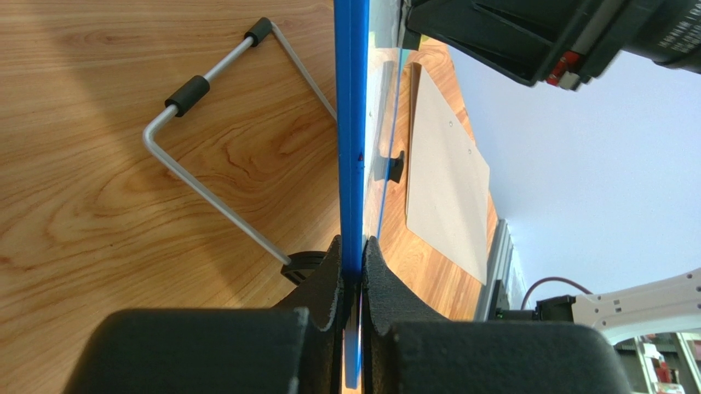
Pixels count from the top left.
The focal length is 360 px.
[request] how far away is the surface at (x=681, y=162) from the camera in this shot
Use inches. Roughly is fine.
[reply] ~24 inches
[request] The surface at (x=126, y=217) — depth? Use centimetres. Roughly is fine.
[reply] ~16 centimetres
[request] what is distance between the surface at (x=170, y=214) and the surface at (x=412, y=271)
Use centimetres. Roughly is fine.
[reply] ~27 centimetres
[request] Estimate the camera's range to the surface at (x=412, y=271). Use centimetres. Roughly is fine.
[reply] ~39 centimetres
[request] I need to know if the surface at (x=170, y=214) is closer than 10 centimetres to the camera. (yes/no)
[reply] no
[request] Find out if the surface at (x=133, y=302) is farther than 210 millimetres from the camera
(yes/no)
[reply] no
